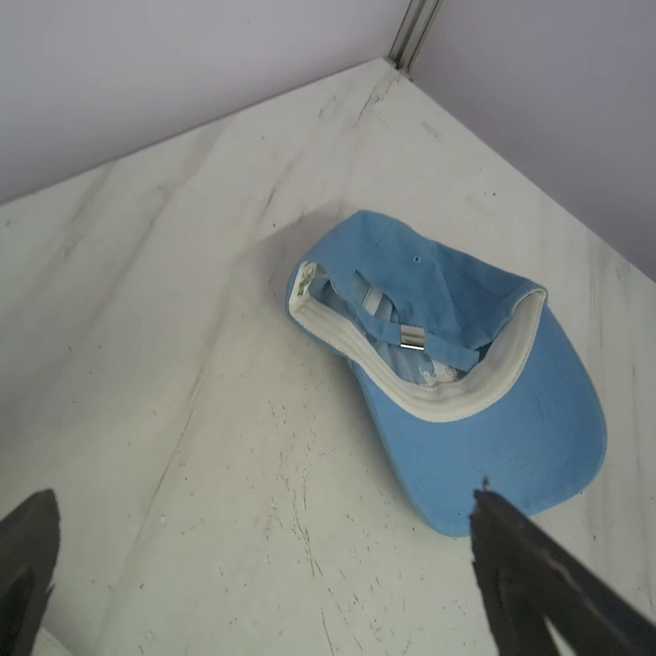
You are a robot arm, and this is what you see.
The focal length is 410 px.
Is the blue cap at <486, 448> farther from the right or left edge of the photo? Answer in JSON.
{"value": "left"}
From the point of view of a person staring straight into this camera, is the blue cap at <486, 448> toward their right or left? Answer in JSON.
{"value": "left"}
